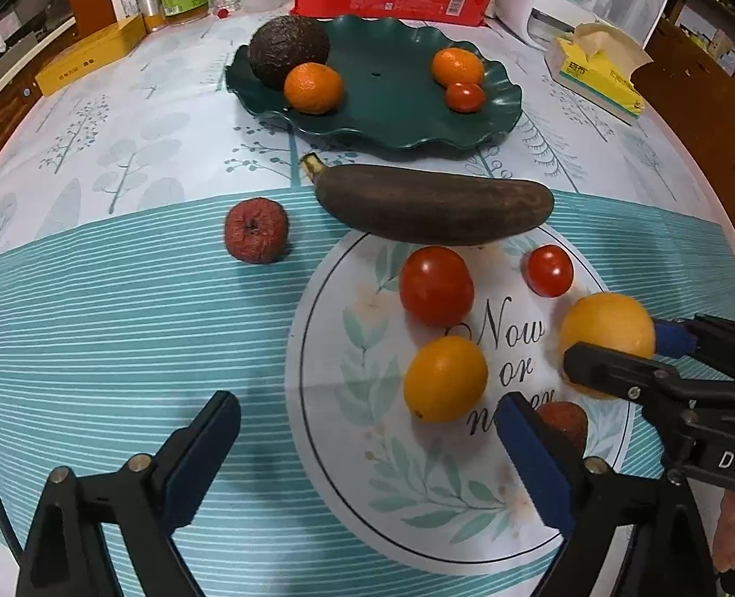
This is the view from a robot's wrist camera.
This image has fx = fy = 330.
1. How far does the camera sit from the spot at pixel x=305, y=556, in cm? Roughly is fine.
Roughly 10 cm.
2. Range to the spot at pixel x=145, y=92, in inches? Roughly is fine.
Estimated at 9 in.
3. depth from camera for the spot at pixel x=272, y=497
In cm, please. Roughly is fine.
That's 11 cm.
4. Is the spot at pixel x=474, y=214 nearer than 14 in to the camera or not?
yep
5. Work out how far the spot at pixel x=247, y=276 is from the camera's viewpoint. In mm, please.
Estimated at 151 mm.
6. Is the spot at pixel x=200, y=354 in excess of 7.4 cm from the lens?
yep
